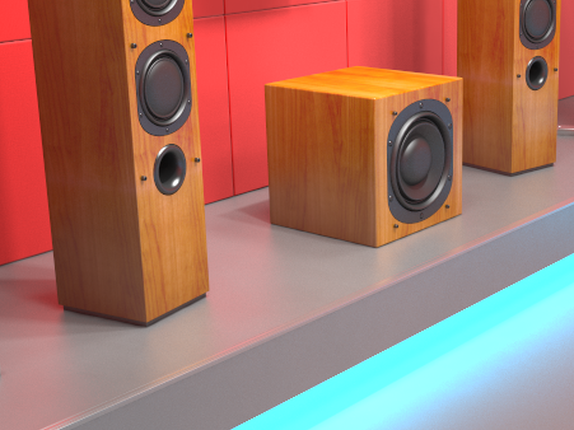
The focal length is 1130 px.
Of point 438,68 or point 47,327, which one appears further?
point 438,68

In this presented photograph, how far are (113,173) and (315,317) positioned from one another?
48 cm

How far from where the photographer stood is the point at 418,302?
2.52m

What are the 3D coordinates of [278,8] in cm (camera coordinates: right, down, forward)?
(-2, -58, 318)

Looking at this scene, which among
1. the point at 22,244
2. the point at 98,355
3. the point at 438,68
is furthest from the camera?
the point at 438,68

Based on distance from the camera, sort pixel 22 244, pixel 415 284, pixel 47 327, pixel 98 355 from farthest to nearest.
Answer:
pixel 22 244 > pixel 415 284 > pixel 47 327 > pixel 98 355

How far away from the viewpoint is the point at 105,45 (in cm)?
212

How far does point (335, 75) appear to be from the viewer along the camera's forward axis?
114 inches

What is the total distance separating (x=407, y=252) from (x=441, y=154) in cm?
31

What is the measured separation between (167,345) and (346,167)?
2.40 ft

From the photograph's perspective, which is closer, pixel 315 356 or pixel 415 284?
pixel 315 356

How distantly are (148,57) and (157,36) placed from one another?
47 millimetres

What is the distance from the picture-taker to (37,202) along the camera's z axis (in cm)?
270

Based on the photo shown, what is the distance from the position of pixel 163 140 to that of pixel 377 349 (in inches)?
25.7

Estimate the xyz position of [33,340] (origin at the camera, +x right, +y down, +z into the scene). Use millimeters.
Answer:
(-479, 239, 2213)

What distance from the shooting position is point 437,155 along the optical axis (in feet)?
9.22

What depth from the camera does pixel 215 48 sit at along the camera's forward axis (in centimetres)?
303

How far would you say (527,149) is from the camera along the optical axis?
3.30 metres

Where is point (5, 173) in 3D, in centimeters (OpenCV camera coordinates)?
(-63, -9, 263)

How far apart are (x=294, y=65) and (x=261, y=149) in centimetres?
27

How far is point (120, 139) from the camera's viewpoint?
2155mm

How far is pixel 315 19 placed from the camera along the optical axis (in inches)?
130
